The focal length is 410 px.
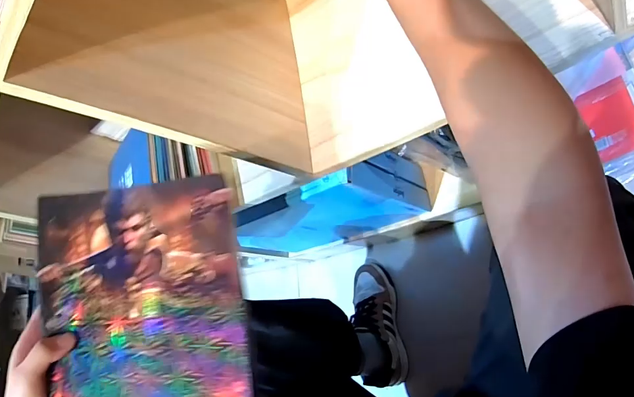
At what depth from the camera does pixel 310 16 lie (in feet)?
1.798

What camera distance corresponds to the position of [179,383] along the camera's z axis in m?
0.290

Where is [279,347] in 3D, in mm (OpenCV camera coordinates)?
(-45, 211, 550)

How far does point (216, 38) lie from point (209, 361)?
362 millimetres

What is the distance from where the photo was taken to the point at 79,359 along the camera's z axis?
11.17 inches

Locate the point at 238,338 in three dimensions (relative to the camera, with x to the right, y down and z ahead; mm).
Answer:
(-58, 111, 303)

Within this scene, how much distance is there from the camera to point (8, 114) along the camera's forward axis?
0.516 meters

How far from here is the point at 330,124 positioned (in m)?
0.497

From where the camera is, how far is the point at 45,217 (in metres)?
0.302

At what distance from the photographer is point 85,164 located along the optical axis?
0.664 meters

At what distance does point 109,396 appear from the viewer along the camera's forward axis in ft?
0.917

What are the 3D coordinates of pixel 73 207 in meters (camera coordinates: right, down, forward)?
(-0.215, 0.010, 0.315)

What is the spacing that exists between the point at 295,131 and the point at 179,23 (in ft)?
0.638

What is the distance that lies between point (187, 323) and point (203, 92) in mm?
237

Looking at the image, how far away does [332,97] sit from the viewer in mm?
498
